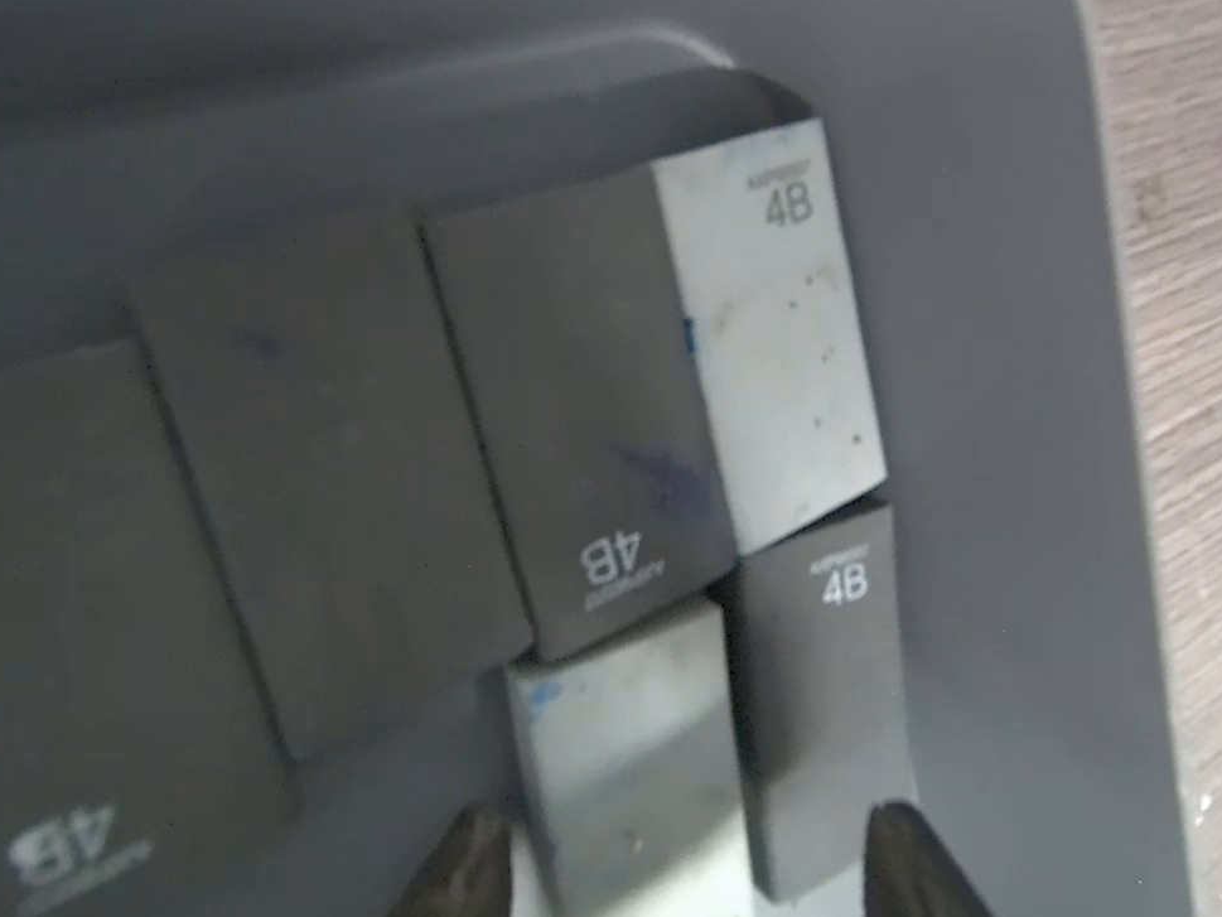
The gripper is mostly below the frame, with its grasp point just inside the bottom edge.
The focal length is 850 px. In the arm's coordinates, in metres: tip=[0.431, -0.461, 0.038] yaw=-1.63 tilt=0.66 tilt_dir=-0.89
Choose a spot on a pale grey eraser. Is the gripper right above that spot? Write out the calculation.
Pale grey eraser: at (638, 834)
Spot straight below the gripper: (672, 859)
Gap right in the image: about -0.006 m
Gap up in the image: about 0.007 m
Image right, in the arm's axes = (cos(yaw), sin(yaw)) = (cos(-1.63), sin(-1.63)) = (-0.059, -0.998)
Image up, in the arm's axes = (-sin(yaw), cos(yaw)) = (0.998, -0.059)
Move = gap right * image right + gap up * image up = -0.006 * (-0.059, -0.998) + 0.007 * (0.998, -0.059) = (0.007, 0.006) m
New position = tip + move = (0.431, -0.461) + (0.007, 0.006) = (0.438, -0.455) m
Distance to move = sqrt(0.007^2 + 0.006^2) = 0.009 m
Lined up (within 0.02 m)? 0.009 < 0.02, so yes
